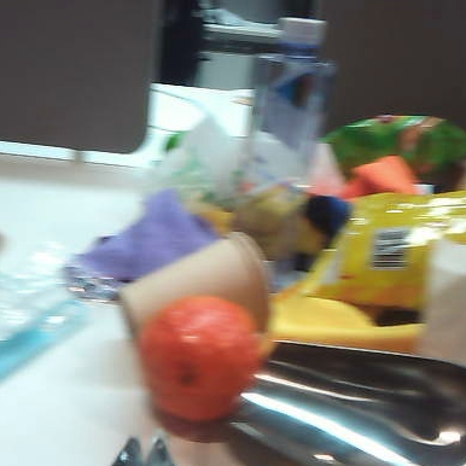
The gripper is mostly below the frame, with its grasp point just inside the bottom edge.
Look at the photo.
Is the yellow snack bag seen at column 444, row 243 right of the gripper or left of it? Right
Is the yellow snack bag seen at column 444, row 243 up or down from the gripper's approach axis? Down
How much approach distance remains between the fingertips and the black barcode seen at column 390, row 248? 29.7 centimetres
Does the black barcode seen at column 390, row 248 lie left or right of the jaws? Right
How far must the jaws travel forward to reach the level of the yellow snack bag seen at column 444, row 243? 27.5 centimetres
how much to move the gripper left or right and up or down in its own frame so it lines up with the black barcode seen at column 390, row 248 Right by 14.9 centimetres; down by 12.5 centimetres
